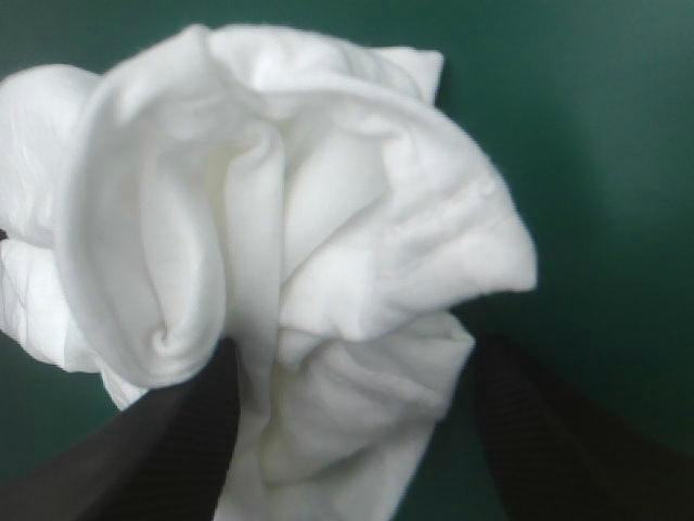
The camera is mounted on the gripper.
claw alignment to the cloth located at column 264, row 187: left: 0.7 inches; up: 1.8 inches
